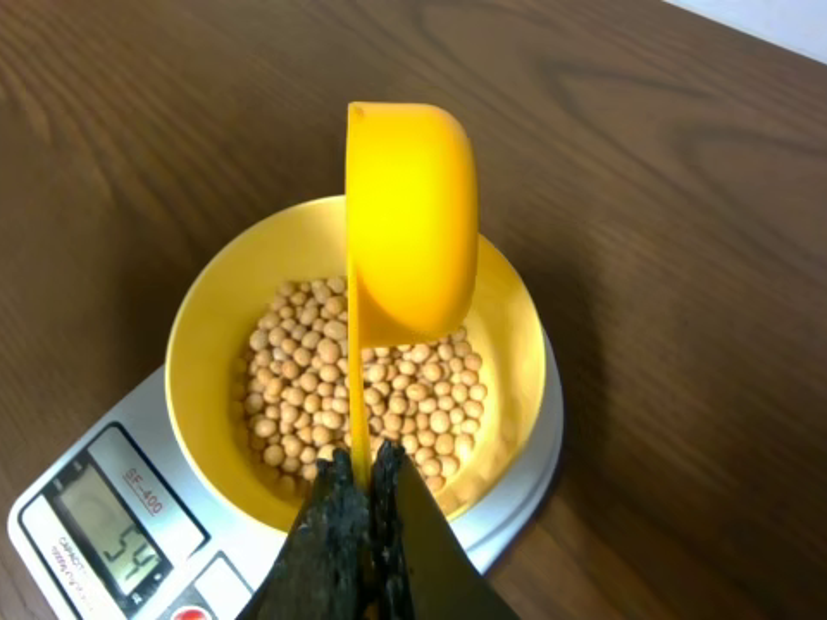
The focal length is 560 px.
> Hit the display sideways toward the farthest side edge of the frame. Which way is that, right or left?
Right.
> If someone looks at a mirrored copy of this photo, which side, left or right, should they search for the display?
Right.
